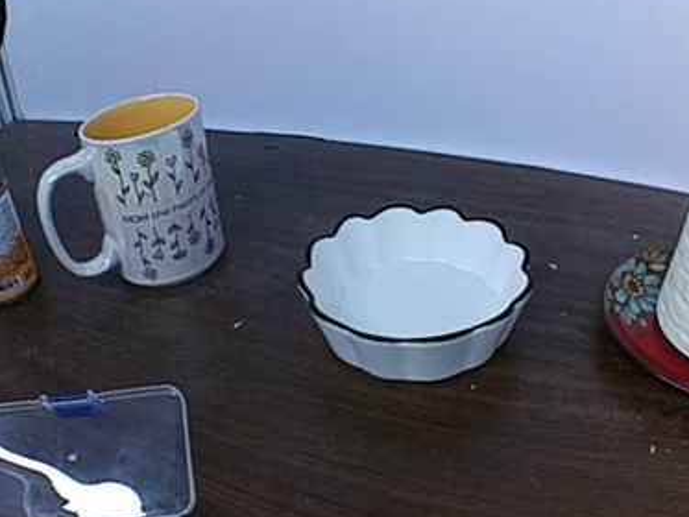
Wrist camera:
(1) Say how far point (x=161, y=294) is from point (x=471, y=54). Give it in centimetres. Return JSON.
Solution: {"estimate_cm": 35.6}
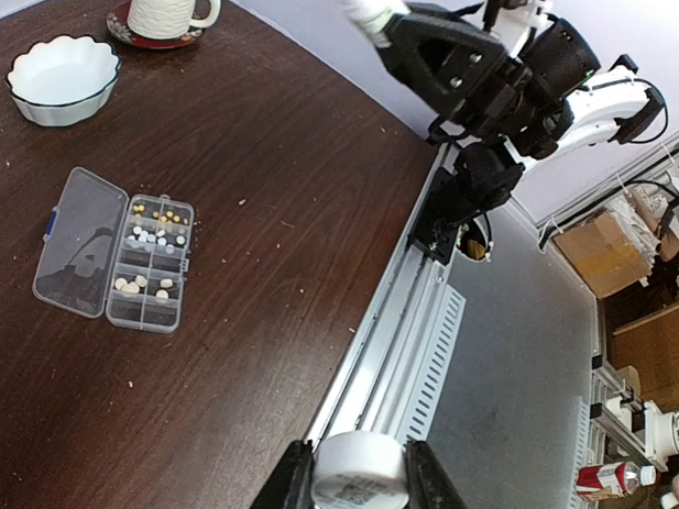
(2) Say how far point (x=295, y=12) is from point (x=610, y=303). Give it in centimetres. Return JSON.
Solution: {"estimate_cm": 319.9}
